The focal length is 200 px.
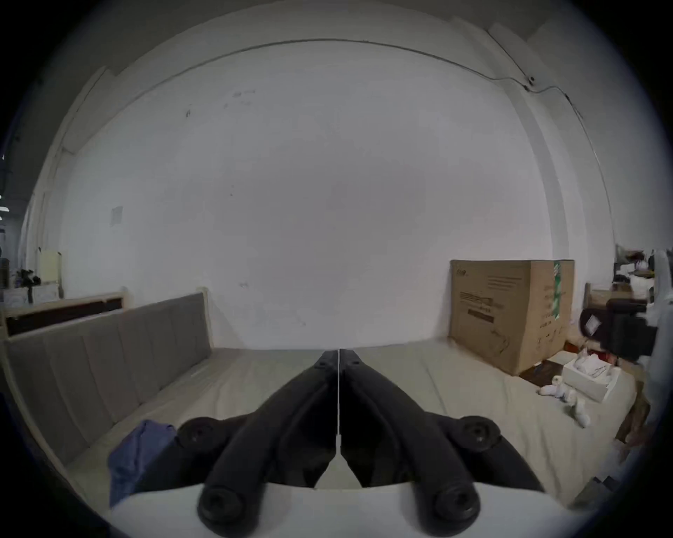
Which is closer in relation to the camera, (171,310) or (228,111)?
(171,310)

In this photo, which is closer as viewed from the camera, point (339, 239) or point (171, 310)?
point (171, 310)

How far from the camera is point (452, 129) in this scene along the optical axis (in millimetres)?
1089

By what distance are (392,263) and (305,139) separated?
36.61 inches

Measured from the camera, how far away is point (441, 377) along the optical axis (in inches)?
26.81

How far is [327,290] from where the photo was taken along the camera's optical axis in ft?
3.575

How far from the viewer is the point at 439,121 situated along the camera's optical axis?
108.4 cm

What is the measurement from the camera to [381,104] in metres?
1.068

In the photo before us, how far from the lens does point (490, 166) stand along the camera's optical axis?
3.615 feet

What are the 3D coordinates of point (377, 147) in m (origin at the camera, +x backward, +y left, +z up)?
(-1.079, -0.256, 0.765)

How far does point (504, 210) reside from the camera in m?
1.116

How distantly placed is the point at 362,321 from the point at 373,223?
0.558 m

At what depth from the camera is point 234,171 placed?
104.6cm

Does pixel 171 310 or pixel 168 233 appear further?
pixel 168 233

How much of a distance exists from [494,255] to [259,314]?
159.5cm

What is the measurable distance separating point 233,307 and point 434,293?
1.208 m

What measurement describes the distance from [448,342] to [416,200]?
0.884m

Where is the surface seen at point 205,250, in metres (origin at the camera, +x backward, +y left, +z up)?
(-1.046, 0.803, 0.121)

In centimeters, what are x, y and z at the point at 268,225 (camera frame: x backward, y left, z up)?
(-106.6, 38.6, 25.0)

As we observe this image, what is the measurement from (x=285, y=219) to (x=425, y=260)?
84.8cm

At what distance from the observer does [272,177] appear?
1.060 metres
